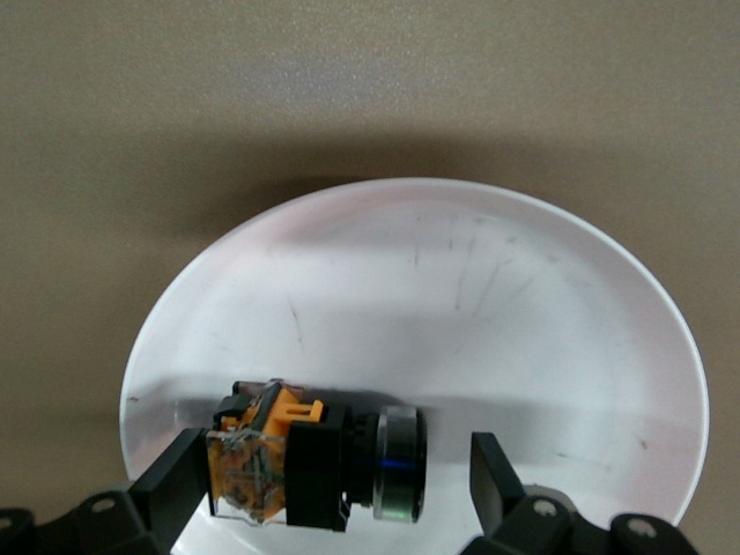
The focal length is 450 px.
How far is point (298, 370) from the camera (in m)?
0.153
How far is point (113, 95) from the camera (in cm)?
12.7
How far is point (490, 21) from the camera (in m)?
0.119
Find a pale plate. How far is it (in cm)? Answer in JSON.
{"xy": [466, 301], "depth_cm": 14.3}
